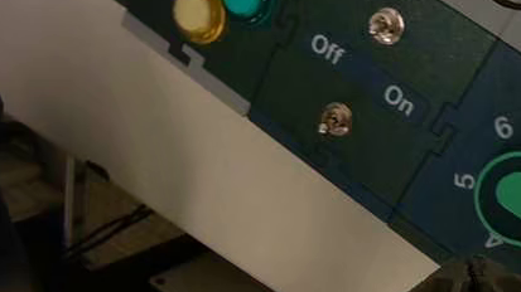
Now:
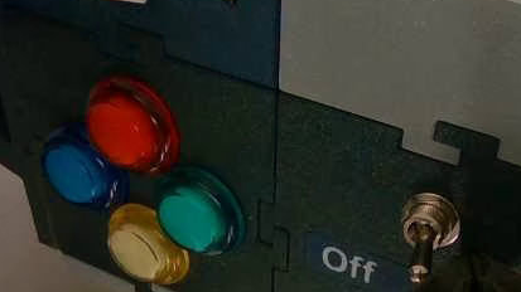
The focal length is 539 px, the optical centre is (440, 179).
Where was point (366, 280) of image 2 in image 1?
[334, 62]
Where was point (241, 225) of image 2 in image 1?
[270, 8]
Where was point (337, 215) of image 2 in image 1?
[333, 14]
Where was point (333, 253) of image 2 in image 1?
[320, 39]
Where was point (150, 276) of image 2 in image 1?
[194, 28]
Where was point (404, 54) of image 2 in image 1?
out of view
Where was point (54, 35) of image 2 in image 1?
out of view
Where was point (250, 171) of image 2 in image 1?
out of view
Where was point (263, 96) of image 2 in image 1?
out of view
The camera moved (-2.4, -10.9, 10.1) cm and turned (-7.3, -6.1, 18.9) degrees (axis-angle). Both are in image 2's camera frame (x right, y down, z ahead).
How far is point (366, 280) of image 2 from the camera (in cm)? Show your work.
Same point in image 1: (334, 62)
Lens distortion: small
Without the rotation = (334, 62) rotated by (7.3, 6.1, -18.9) degrees = (346, 24)
Disparity in y = 24 - 280 = -256 px
Pixels from centre = 24 - 179 = -155 px
Depth = (focal length × move down - pixels from centre × move ahead) / disparity = (539 × (-10.9) - (-155) × 10.1) / (-256) = (-5875.1 - (-1565.5)) / (-256) = -4309.6 / (-256) = 16.8 cm
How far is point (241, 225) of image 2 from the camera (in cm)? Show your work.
Same point in image 1: (270, 8)
Lens distortion: small
Without the rotation = (270, 8) rotated by (7.3, 6.1, -18.9) degrees = (267, -6)
Disparity in y = -6 - 225 = -231 px
Pixels from centre = -6 - 179 = -185 px
Depth = (focal length × move down - pixels from centre × move ahead) / disparity = (539 × (-10.9) - (-185) × 10.1) / (-231) = (-5875.1 - (-1868.5)) / (-231) = -4006.6 / (-231) = 17.3 cm
